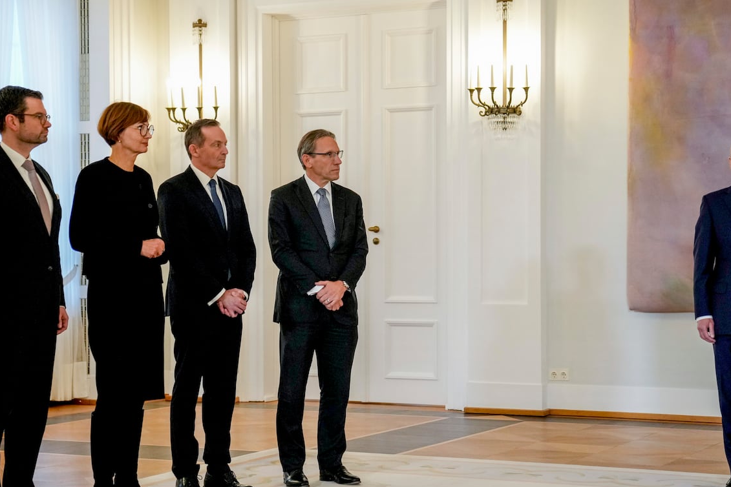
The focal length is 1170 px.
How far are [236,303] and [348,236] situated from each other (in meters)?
0.62

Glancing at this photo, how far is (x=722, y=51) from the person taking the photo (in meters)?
6.82

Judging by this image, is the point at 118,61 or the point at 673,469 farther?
the point at 118,61

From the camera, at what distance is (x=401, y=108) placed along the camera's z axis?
7.86 metres

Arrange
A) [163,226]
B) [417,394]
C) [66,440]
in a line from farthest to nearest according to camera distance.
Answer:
[417,394] > [66,440] > [163,226]

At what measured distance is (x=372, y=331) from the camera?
26.0ft

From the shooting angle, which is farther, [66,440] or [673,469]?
[66,440]

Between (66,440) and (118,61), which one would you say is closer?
(66,440)

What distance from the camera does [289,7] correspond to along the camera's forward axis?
8.06 metres

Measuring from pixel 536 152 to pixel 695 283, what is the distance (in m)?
2.65

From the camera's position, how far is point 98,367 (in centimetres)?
397

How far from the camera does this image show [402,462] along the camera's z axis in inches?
209

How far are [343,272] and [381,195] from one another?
125 inches

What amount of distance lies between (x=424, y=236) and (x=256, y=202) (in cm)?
121

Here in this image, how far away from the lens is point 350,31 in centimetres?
802

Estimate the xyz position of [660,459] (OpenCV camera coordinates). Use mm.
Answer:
(1355, 994, 5385)

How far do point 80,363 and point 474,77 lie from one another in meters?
3.27

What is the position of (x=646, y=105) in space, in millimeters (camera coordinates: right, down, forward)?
(1676, -825, 7014)

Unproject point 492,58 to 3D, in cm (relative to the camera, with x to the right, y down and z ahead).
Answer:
(79, -116, 730)

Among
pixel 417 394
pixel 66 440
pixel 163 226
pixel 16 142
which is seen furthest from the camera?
pixel 417 394

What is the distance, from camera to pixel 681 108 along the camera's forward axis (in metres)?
6.93

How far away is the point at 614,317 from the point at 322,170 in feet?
9.94

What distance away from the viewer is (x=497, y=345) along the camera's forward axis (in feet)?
23.9
